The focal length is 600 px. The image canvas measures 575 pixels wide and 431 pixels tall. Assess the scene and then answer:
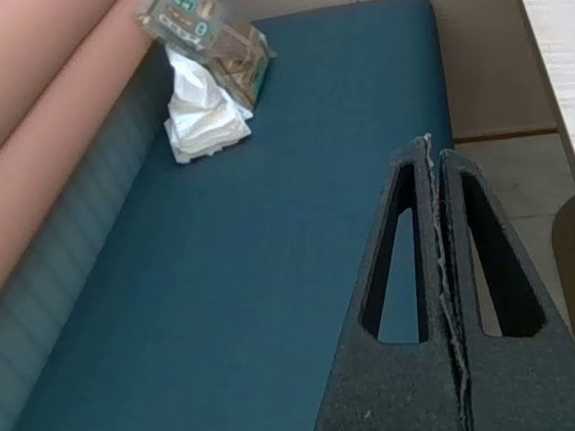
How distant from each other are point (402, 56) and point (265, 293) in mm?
581

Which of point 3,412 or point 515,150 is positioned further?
point 515,150

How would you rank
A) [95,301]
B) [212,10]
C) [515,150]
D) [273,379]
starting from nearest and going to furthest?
[273,379] < [95,301] < [212,10] < [515,150]

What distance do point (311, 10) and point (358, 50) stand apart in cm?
27.8

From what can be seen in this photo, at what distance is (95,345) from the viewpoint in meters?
0.777

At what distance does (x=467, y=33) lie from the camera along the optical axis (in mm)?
1421

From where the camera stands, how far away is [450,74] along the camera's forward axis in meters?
1.502

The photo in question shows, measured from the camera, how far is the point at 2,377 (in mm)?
708

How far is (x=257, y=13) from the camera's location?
4.773ft

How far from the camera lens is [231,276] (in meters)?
0.803

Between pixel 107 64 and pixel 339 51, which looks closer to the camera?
pixel 107 64

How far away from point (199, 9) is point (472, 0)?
2.200 feet

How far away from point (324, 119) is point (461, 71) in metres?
0.643

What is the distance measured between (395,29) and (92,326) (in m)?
0.802

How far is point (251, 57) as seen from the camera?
1.122m

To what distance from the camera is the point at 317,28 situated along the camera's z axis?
128.8 centimetres

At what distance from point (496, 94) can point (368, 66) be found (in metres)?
0.571

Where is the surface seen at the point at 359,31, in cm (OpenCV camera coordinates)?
(15.3, -38.3, 123.0)

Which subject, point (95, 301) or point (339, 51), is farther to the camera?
point (339, 51)

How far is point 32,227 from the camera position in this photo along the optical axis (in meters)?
0.735

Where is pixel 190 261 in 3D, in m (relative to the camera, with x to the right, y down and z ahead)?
(-0.126, 0.061, 0.844)

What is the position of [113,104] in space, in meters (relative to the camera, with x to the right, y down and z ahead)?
(-0.266, -0.175, 0.983)

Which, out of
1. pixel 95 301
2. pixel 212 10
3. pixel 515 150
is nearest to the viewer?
pixel 95 301
